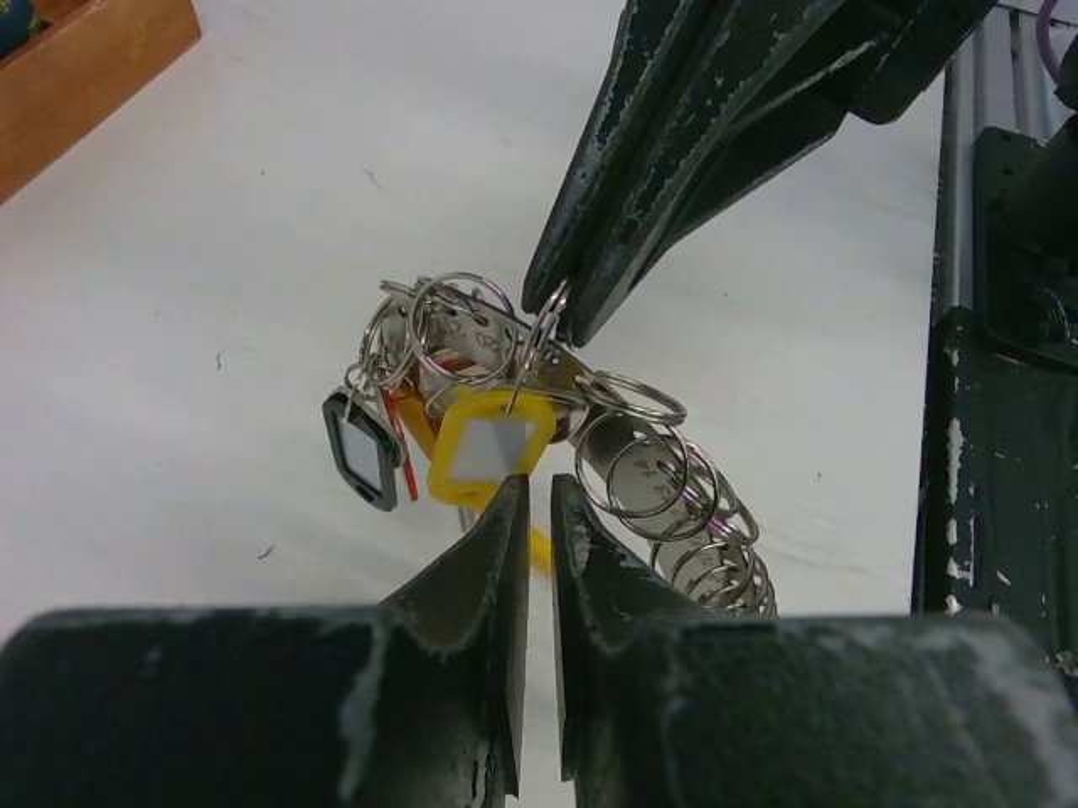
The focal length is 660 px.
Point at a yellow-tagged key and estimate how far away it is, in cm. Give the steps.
Pixel: (484, 446)
Edges: (438, 433), (537, 461)
Size in pixels = √((537 - 438)² + (461 - 433)²) = 103 px
Real size ≈ 2.2 cm
Depth = focal length × real size / size in pixels = 660 × 2.2 / 103 = 14.1 cm
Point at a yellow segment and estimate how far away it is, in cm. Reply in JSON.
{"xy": [410, 408], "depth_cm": 14.3}
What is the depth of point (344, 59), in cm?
41.6
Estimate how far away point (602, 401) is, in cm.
13.2
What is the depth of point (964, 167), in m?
0.418
